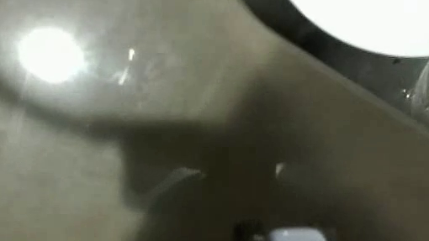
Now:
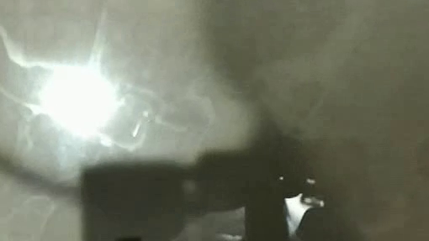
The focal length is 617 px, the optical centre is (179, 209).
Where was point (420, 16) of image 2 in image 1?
[326, 100]
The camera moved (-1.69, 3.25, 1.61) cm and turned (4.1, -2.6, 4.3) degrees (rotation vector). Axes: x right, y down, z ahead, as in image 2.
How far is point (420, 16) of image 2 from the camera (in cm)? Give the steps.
Match in image 1: (326, 100)
Lens distortion: small
Without the rotation = (326, 100) rotated by (-4.1, 2.6, -4.3) degrees = (347, 132)
Shift in y = 132 - 16 = 116 px
Pixels from centre = 132 - 209 = -77 px
Depth = (focal length * move down - pixels from centre * move ahead) / shift = (617 * 3.25 - (-77) * 1.61) / 116 = (2005.25 - (-123.97)) / 116 = 2129.22 / 116 = 18.4 cm
